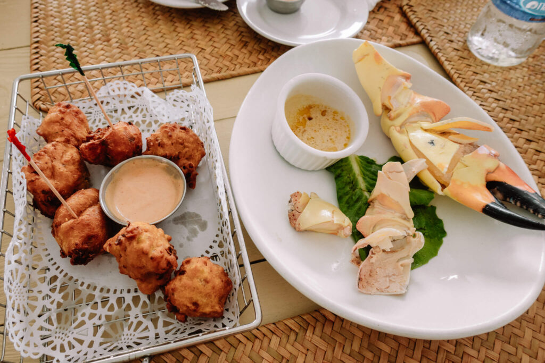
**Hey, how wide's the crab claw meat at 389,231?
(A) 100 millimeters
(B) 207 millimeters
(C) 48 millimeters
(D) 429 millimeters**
C

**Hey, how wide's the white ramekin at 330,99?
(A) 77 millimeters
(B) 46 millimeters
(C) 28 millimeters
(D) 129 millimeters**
A

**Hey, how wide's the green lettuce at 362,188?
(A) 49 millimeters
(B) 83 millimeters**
B

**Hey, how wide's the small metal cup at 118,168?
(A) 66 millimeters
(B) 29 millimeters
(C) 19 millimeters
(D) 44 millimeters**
A

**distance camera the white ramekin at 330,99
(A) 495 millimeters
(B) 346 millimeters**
B

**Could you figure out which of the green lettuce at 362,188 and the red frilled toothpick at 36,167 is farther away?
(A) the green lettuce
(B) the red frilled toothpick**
A

